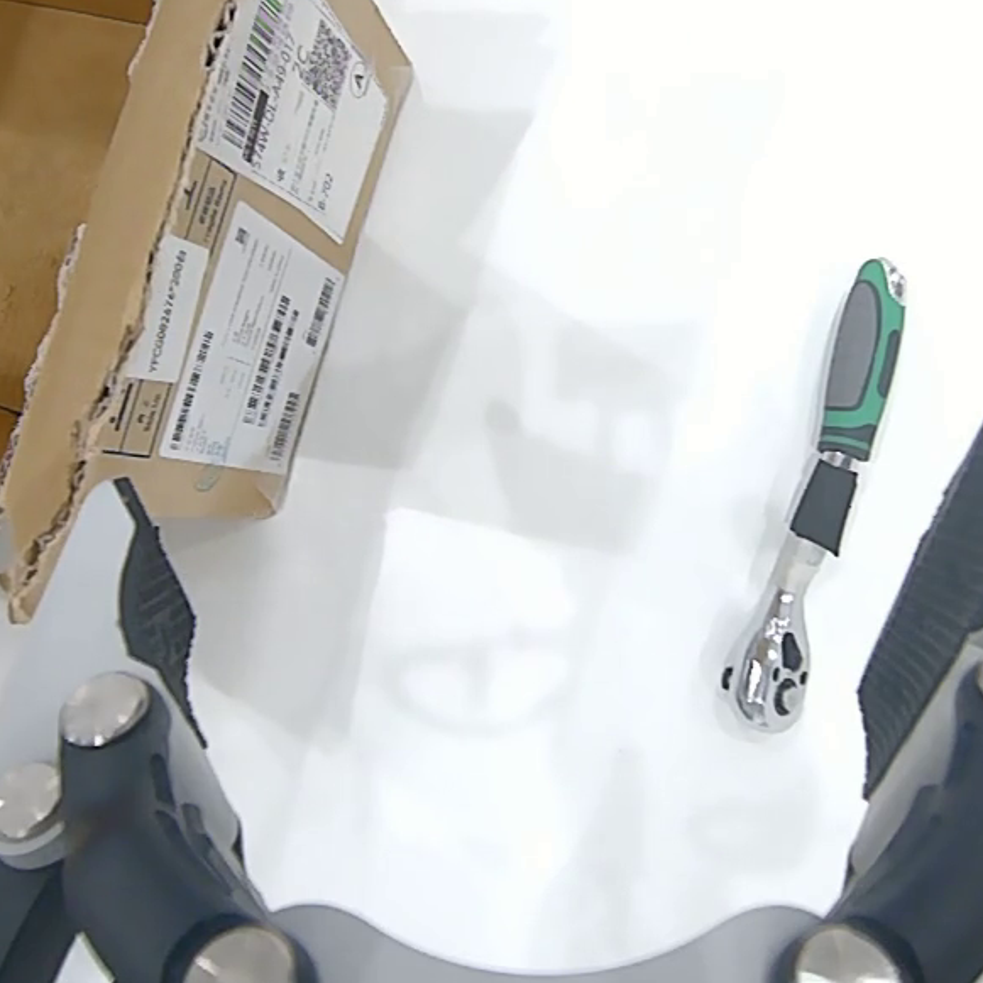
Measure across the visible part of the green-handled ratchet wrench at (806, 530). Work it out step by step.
Real size ≈ 20.3 cm
Edges: (751, 728), (882, 259)
Size in pixels = √((882 − 751)² + (728 − 259)²) = 487 px
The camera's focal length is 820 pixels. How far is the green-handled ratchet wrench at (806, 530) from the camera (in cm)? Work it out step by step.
Depth = focal length × real size ÷ size in pixels = 820 × 20.3 ÷ 487 = 34.2 cm
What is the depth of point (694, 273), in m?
0.377
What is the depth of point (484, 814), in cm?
36.0
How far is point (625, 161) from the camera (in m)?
0.388
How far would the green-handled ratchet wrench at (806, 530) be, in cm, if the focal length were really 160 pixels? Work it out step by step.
Depth = focal length × real size ÷ size in pixels = 160 × 20.3 ÷ 487 = 6.7 cm
